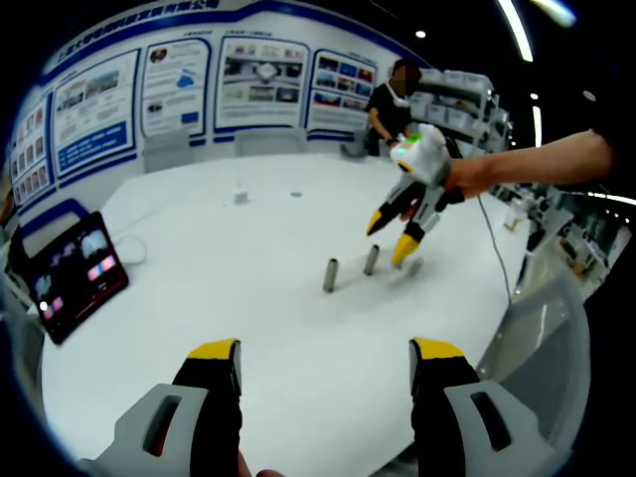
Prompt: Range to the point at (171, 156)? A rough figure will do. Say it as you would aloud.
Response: one hundred thirty-six centimetres

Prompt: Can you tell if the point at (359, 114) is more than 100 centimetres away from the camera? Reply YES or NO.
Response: YES

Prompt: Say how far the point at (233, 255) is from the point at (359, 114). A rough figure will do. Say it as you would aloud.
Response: two hundred seventy-three centimetres

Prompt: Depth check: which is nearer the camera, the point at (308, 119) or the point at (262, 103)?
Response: the point at (262, 103)

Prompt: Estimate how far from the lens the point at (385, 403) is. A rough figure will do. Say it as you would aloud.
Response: eighteen centimetres

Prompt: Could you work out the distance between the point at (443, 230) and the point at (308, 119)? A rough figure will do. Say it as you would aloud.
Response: two hundred fourteen centimetres

